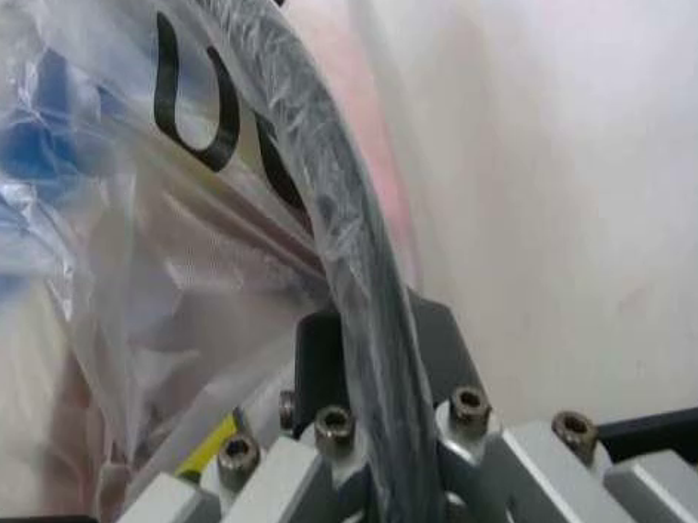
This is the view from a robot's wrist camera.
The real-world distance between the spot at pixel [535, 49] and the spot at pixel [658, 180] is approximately 13.3 cm.
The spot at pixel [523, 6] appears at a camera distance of 37.2 cm.
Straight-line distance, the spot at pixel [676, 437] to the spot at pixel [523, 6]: 34.9 cm.
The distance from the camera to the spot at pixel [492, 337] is 46.7 cm.
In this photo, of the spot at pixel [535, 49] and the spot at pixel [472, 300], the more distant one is the spot at pixel [472, 300].
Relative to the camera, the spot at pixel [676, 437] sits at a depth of 48.5 cm.
